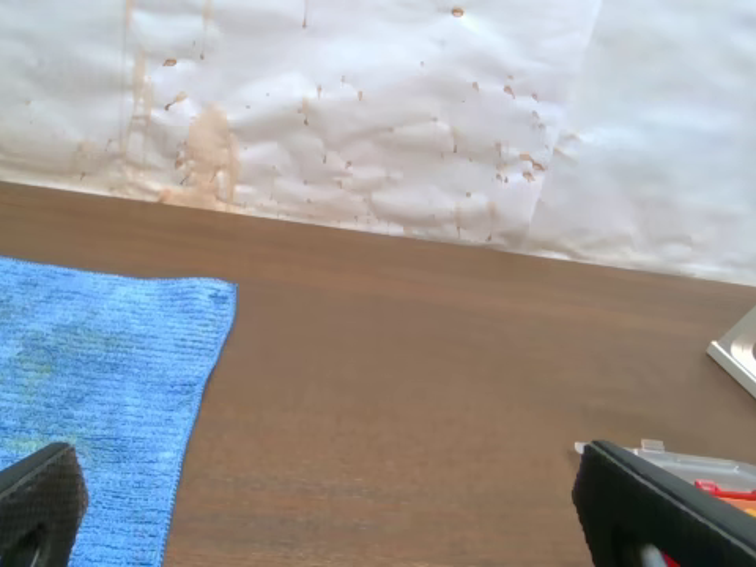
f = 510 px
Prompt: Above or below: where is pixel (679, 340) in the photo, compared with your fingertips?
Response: above

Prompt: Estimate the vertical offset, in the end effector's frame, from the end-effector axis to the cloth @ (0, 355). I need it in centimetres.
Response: down by 12.6

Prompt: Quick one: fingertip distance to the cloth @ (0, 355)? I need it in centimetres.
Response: 33.6

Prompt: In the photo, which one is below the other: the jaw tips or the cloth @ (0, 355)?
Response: the jaw tips

